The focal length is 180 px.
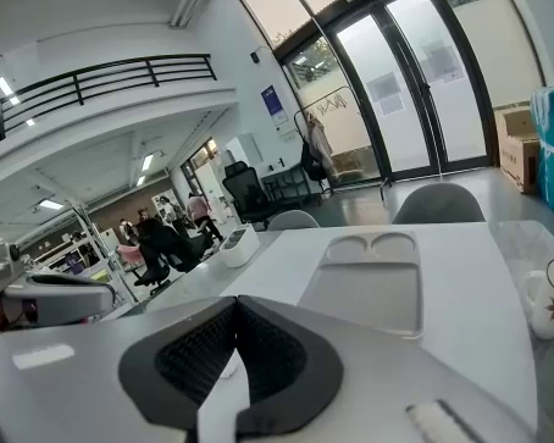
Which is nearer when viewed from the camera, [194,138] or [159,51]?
[159,51]

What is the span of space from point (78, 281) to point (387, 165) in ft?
10.186

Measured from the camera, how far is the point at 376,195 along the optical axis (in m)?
2.432

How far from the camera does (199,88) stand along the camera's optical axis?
7.988 ft

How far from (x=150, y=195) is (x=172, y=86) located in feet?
11.603

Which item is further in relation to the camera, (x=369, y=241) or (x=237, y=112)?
(x=237, y=112)

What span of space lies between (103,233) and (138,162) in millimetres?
2487

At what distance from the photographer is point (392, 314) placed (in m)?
0.231

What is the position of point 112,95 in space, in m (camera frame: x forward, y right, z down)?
(1.680, -2.366, -1.879)

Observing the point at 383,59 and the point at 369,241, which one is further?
the point at 383,59

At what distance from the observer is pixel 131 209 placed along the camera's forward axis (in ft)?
14.033

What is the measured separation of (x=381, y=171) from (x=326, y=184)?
35.59 inches

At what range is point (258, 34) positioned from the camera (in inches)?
86.95

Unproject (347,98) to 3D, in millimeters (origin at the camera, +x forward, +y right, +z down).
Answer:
(2230, 1038, -1664)

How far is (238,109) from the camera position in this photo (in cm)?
318.9

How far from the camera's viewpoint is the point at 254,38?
219.3 centimetres

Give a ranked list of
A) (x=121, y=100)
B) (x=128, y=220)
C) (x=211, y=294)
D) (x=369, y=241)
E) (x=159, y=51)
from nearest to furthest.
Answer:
1. (x=369, y=241)
2. (x=211, y=294)
3. (x=121, y=100)
4. (x=159, y=51)
5. (x=128, y=220)

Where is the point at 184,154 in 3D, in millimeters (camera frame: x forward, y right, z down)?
(4605, -2598, -1930)

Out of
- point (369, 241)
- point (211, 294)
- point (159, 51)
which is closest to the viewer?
point (369, 241)

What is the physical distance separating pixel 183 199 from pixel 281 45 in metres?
4.447

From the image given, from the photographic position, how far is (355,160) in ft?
8.961

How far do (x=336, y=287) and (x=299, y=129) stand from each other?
9.412 ft

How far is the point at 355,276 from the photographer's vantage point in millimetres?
327
